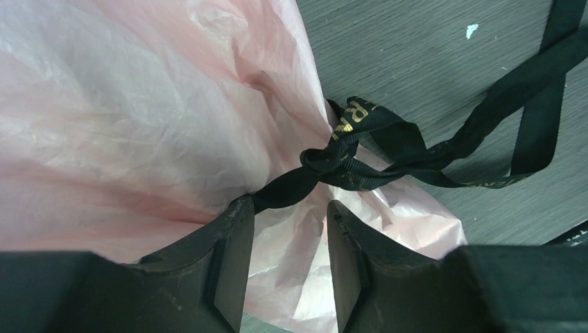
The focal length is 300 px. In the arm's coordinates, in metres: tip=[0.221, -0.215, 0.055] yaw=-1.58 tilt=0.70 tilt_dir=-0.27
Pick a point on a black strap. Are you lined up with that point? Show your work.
Black strap: pixel (530, 87)
Going straight down, the gripper lands at: (288, 204)
Error right in the picture ≈ 0.180 m
Error up in the picture ≈ 0.062 m
Picture right, in the arm's axes = (cos(yaw), sin(yaw)) = (cos(-1.58), sin(-1.58)) = (-0.009, -1.000)
Picture up, in the arm's axes = (-sin(yaw), cos(yaw)) = (1.000, -0.009)
Move = error right × picture right + error up × picture up = 0.180 × (-0.009, -1.000) + 0.062 × (1.000, -0.009) = (0.060, -0.181) m
New position = tip + move = (0.221, -0.215) + (0.060, -0.181) = (0.281, -0.396) m
Distance to move = √(0.060² + (-0.181)²) = 0.191 m
Lined up (within 0.02 m)? 0.191 ≥ 0.02, so no
